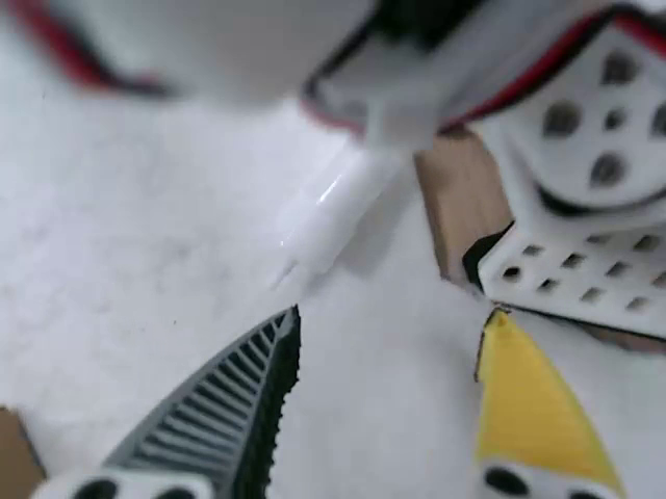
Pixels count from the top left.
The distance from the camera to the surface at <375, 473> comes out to 17 cm.
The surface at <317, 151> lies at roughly 16 cm from the camera.
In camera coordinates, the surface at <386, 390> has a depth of 17 cm.
